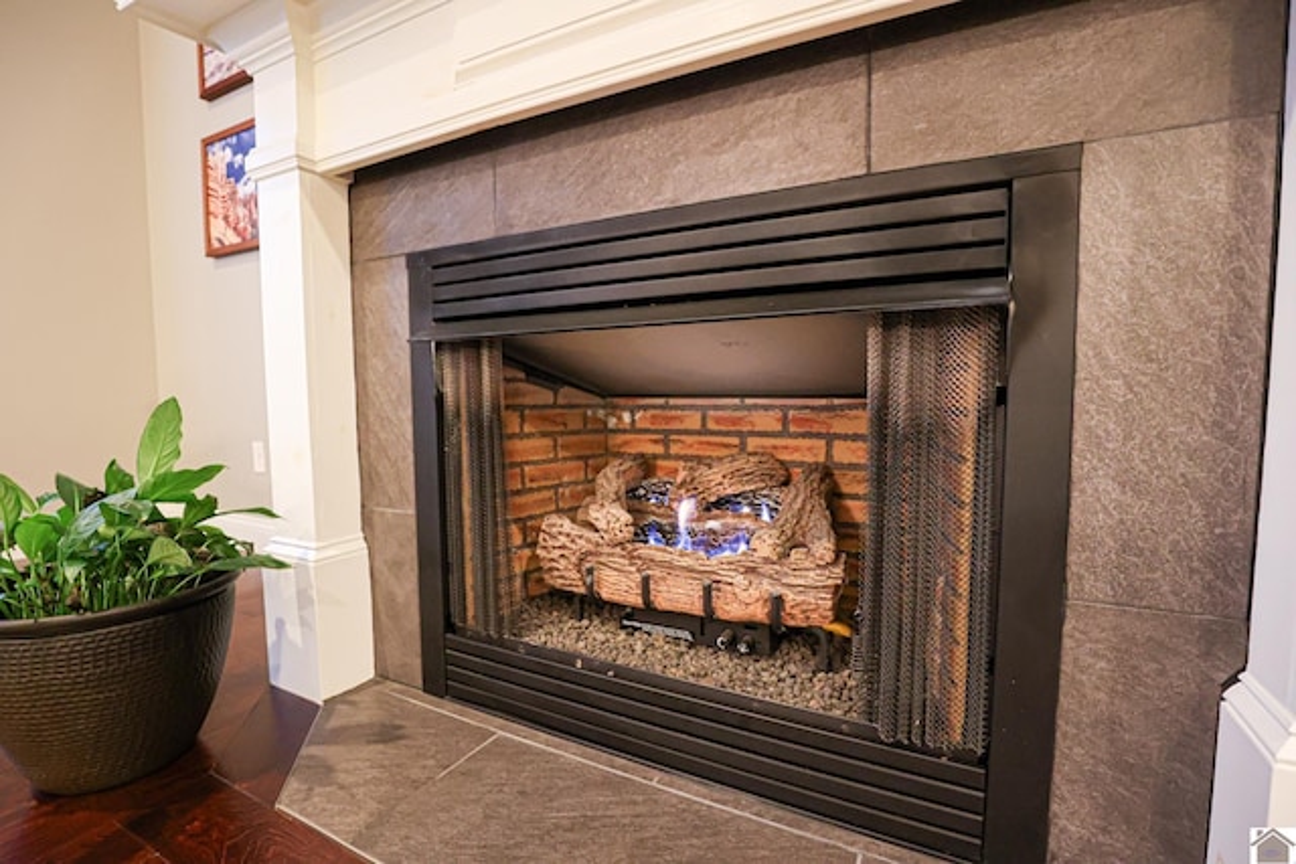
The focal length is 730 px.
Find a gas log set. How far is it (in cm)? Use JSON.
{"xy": [703, 551], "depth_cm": 127.7}
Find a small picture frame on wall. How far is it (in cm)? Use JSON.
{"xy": [229, 191], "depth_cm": 182.4}
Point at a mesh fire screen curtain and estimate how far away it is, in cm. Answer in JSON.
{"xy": [928, 527], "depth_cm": 91.2}
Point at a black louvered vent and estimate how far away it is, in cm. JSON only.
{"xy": [732, 260], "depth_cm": 97.2}
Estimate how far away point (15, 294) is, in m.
1.776
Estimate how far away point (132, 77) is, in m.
1.962
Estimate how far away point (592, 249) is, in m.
1.074
